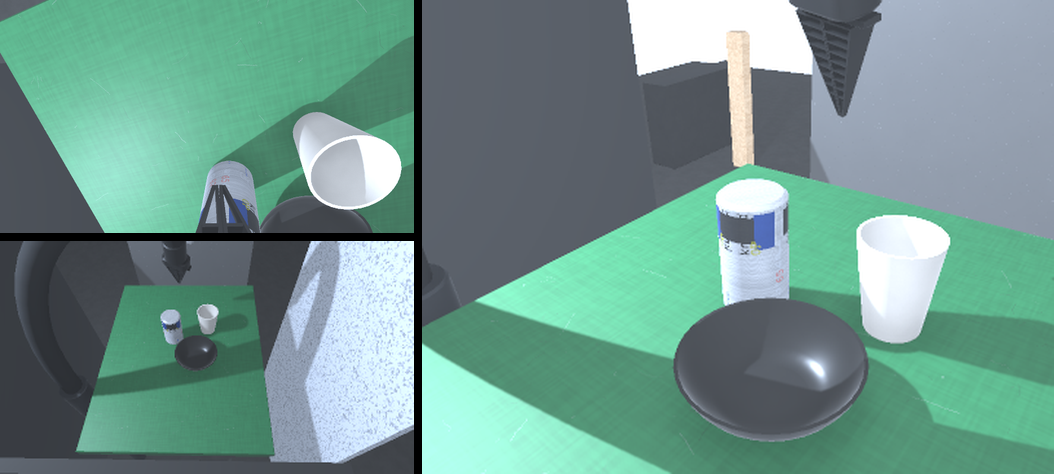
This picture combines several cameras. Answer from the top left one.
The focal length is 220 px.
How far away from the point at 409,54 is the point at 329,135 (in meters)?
0.148

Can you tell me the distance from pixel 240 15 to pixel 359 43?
0.443 ft

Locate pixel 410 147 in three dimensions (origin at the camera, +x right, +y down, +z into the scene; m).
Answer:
(0.255, 0.039, 0.271)

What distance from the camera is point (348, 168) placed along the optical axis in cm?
23.5

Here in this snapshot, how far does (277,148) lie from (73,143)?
0.301 metres

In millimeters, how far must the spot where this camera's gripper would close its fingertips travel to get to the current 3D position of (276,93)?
179

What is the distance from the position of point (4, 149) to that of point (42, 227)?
21.2cm

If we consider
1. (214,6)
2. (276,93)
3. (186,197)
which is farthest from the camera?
(186,197)

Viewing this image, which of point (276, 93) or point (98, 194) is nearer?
point (276, 93)

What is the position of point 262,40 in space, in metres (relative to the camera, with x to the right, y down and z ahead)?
(0.064, -0.087, 0.250)

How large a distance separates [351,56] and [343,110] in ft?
0.214

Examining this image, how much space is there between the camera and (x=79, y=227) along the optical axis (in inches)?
24.97

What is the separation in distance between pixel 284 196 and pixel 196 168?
13.5cm

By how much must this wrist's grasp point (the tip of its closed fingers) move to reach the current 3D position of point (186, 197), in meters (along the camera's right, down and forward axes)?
(-0.038, 0.086, 0.214)

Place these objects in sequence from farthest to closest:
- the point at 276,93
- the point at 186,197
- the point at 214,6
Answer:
the point at 186,197, the point at 276,93, the point at 214,6

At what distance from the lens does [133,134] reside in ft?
1.017

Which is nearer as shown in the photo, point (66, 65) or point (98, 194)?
point (66, 65)

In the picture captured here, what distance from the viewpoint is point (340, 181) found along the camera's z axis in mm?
227

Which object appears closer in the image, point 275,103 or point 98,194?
point 275,103

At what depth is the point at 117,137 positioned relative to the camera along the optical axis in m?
0.314

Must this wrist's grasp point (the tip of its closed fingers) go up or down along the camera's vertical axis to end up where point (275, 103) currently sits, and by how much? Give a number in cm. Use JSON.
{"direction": "up", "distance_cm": 5.6}

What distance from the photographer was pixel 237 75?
0.872 feet

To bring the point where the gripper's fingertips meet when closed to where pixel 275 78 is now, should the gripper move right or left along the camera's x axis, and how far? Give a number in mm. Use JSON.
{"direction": "right", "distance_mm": 77}

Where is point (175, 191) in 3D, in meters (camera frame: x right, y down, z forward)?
(-0.050, 0.116, 0.335)

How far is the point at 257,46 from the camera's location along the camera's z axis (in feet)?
0.826

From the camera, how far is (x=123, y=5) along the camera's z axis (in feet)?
0.832

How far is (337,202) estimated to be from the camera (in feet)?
0.672
